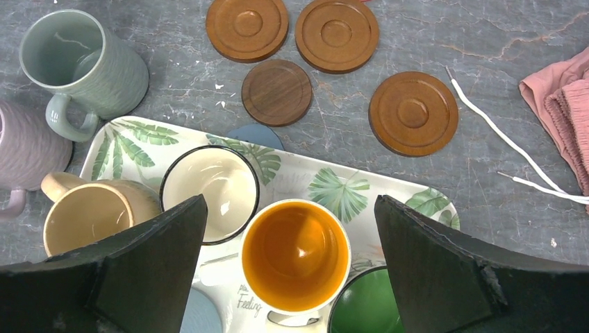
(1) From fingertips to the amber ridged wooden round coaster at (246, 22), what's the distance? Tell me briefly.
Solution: About 33.4 cm from the amber ridged wooden round coaster at (246, 22).
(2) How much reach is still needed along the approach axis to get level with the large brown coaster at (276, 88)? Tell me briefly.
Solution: Estimated 23.9 cm.
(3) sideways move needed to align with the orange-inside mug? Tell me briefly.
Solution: Roughly 0.2 cm right.
